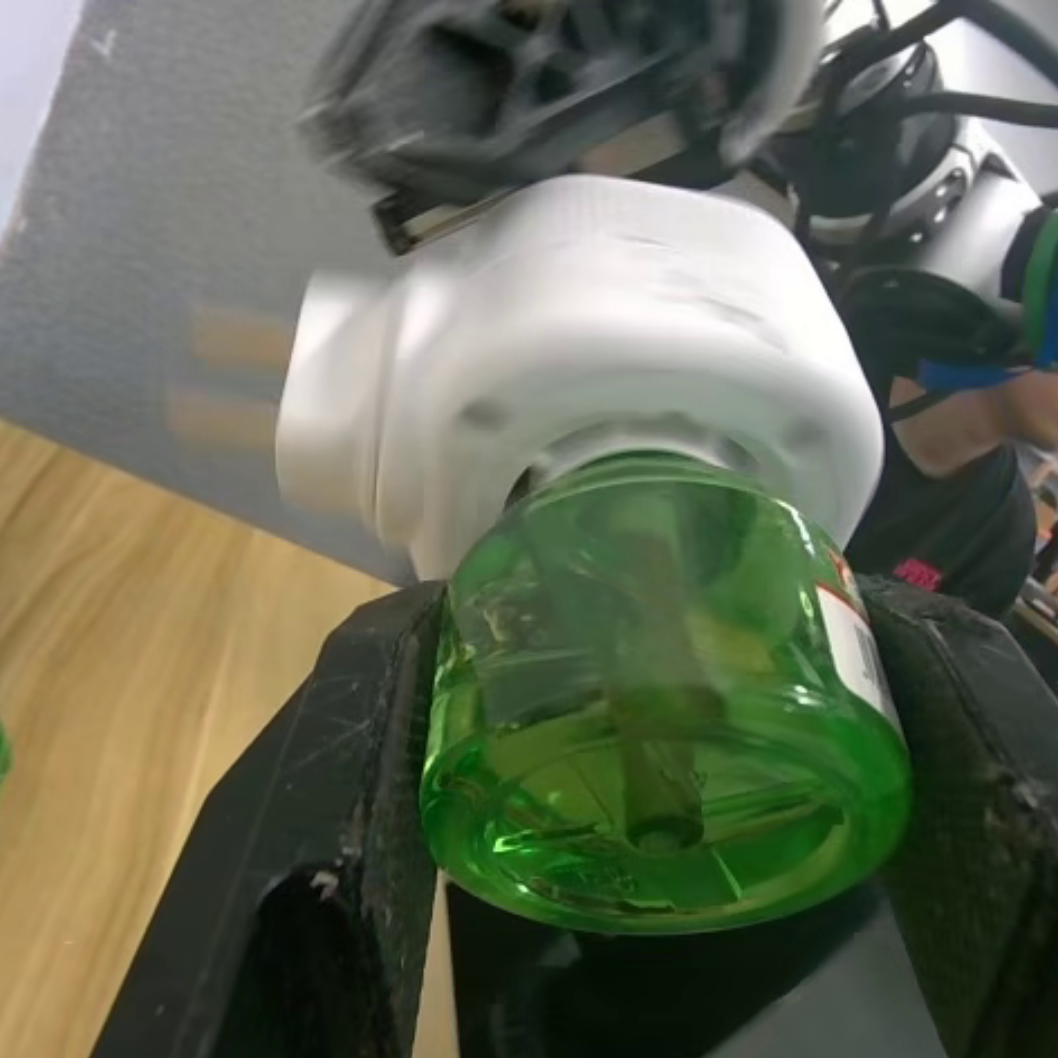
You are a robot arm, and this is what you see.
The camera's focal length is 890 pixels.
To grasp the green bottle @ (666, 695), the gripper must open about 38 millimetres.
